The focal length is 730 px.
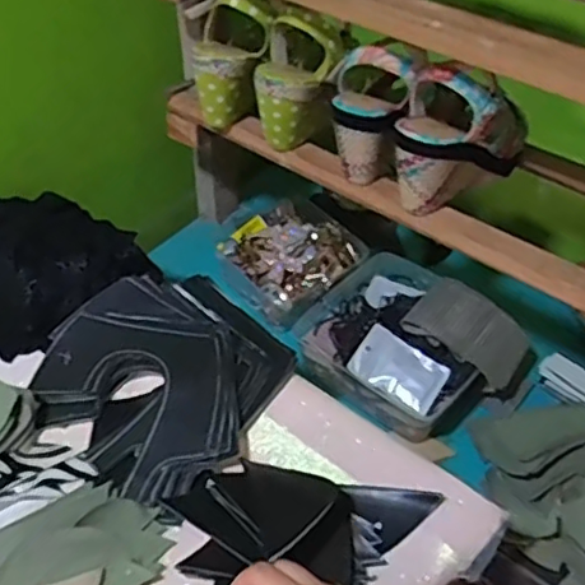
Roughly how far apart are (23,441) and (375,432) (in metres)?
0.320

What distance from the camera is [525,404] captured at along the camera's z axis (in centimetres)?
86.8

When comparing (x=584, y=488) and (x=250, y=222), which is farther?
(x=250, y=222)

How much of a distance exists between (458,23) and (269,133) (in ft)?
0.844

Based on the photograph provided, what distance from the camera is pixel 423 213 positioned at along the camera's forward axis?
70.8 centimetres

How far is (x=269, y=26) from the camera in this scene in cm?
74.8

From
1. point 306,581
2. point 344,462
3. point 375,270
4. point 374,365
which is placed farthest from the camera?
point 375,270

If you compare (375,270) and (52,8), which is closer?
(52,8)

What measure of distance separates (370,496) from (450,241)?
9.89 inches

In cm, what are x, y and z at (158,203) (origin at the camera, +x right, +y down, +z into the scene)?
(-19.6, -13.1, 105.8)

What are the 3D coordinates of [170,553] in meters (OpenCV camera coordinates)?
(-0.098, 0.209, 0.592)

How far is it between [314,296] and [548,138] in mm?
378

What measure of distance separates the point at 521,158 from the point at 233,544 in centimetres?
49.4

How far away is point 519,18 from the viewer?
2.884 ft

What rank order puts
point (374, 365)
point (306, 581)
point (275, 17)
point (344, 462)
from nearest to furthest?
point (306, 581) → point (344, 462) → point (275, 17) → point (374, 365)

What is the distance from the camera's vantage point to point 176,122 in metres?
0.886

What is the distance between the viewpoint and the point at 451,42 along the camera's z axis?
22.79 inches

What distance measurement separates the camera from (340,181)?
75.2cm

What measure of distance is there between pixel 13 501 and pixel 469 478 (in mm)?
467

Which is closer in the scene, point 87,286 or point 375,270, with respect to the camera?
point 87,286

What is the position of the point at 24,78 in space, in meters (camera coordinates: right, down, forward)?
(-0.297, -0.237, 0.794)

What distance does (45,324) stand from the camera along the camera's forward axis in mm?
733

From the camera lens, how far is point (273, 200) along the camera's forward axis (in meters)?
1.107
